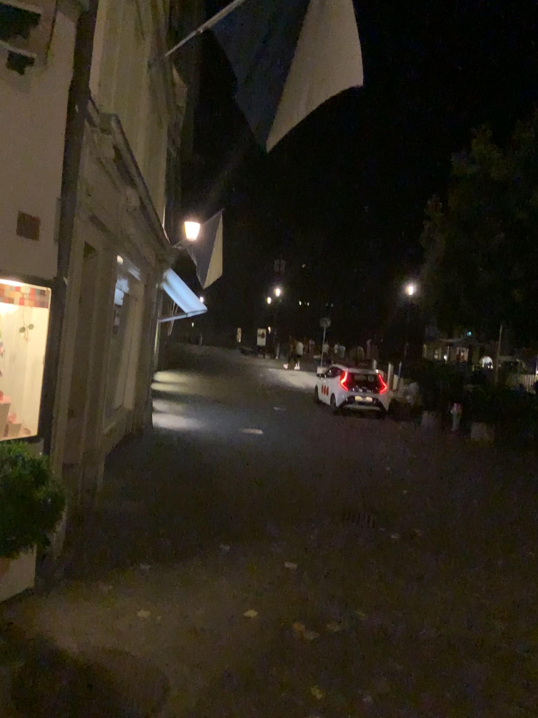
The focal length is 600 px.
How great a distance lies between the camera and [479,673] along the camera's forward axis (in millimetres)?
3281

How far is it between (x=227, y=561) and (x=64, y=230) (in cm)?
272

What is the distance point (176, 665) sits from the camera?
302 centimetres

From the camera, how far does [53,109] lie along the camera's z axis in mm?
3566

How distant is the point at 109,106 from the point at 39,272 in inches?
70.0

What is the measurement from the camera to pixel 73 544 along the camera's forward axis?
4.62m

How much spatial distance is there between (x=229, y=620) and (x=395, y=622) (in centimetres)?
107

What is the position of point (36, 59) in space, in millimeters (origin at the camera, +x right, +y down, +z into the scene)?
(-1274, -1607, 3281)

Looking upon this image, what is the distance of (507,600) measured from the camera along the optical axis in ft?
14.3

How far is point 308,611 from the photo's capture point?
384 centimetres

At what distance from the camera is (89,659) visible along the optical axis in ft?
9.73

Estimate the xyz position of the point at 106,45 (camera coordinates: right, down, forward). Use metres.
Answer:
(-1.24, -2.34, 4.57)

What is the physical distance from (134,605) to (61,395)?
5.06 feet

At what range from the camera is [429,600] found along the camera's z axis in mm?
4219

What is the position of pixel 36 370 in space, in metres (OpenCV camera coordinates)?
(-1.45, 0.12, 3.73)

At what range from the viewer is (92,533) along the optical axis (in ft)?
16.2
